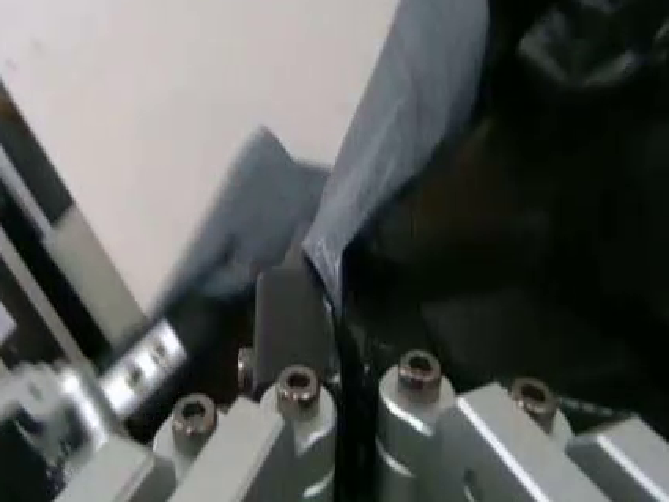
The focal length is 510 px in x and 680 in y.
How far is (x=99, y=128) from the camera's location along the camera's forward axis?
0.697 m

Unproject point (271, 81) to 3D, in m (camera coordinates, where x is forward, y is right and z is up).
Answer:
(0.570, -0.072, 0.143)

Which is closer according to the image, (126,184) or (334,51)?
(334,51)

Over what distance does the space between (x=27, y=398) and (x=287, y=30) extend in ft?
1.429

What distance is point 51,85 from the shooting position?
0.695 meters

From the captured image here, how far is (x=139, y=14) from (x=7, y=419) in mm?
521

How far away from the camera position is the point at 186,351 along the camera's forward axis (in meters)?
0.172

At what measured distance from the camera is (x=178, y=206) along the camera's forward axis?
708mm

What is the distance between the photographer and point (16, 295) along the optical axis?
3.123 feet

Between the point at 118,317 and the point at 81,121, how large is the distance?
19.93 inches

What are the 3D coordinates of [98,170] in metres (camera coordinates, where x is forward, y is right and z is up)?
(0.737, -0.358, 0.091)

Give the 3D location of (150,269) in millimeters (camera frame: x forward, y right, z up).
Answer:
(792, -296, -23)

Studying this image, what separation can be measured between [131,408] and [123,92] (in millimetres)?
568

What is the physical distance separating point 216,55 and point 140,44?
11.1 centimetres

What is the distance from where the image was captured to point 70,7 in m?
0.621

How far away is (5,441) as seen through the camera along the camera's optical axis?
0.504ft

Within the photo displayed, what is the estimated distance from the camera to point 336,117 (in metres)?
0.561

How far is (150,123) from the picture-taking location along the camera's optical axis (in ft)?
2.162

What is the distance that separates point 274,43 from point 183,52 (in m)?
0.124
